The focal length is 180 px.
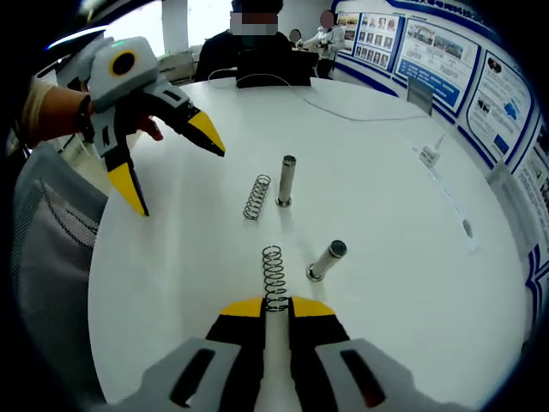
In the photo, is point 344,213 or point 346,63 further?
point 346,63

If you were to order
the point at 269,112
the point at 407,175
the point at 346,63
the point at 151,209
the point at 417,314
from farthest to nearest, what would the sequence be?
1. the point at 346,63
2. the point at 269,112
3. the point at 407,175
4. the point at 151,209
5. the point at 417,314

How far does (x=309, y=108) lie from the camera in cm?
34.6

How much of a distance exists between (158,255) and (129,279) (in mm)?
45

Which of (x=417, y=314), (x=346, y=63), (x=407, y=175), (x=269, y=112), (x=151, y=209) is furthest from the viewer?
(x=346, y=63)

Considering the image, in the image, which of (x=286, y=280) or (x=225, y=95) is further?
(x=225, y=95)

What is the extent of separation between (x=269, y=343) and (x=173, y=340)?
3.25 inches

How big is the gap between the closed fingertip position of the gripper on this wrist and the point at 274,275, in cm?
2.5

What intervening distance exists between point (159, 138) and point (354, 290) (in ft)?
0.905

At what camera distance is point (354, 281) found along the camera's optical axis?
0.149 m

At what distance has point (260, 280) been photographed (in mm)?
146

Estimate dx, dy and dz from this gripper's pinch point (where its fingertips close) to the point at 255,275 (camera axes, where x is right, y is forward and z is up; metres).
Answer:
(-0.024, 0.022, 0.007)

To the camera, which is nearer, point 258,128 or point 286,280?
point 286,280

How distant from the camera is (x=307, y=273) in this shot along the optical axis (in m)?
0.150

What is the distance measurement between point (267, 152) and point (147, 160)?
0.632 ft

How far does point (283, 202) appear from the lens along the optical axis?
18.8 cm

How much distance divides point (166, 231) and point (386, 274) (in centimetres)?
23.1

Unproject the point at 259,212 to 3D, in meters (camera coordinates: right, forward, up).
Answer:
(-0.019, 0.182, -0.001)

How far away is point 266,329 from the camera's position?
0.401ft

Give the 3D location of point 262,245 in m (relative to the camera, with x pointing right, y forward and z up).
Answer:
(-0.015, 0.164, -0.031)

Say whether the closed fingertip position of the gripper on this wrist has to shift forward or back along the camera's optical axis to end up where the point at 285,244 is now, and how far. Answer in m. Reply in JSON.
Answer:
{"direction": "forward", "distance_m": 0.041}

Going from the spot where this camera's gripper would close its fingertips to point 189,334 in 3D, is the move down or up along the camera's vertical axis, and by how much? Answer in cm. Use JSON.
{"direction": "down", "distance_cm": 4.0}

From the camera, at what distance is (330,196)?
0.204 metres

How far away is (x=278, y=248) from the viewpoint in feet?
0.538

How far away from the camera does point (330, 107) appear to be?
0.366 m

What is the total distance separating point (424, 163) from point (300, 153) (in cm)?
27.6

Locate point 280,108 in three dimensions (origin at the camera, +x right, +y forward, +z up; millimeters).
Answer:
(4, 335, 216)
